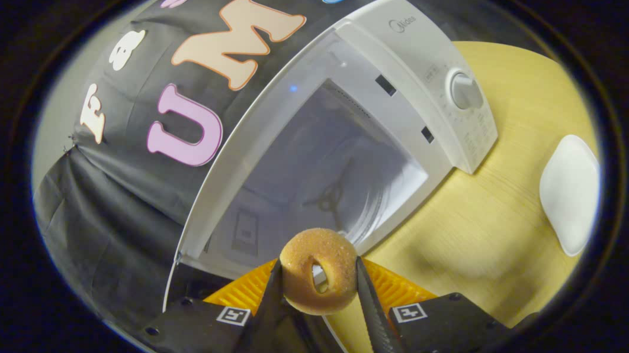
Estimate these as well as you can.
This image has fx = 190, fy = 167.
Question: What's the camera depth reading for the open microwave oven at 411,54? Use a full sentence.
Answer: The camera is separated from the open microwave oven at 411,54 by 3.9 in.

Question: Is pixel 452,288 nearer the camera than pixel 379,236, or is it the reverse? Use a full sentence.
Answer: Comparing pixel 452,288 and pixel 379,236, the smaller distance from the camera belongs to pixel 452,288.

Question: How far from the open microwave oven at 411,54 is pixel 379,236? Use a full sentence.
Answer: The straight-line distance between pixel 379,236 and the open microwave oven at 411,54 is 9.8 in.

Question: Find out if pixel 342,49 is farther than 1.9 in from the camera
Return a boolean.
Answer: True

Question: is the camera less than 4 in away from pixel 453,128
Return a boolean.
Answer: False

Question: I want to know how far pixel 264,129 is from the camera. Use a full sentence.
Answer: The z-distance from the camera to pixel 264,129 is 5.5 in.

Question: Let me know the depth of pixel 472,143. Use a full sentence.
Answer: The distance between the lens and pixel 472,143 is 6.0 in.

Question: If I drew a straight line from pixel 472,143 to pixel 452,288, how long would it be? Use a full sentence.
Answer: Measured in 3D, the distance from pixel 472,143 to pixel 452,288 is 7.5 in.

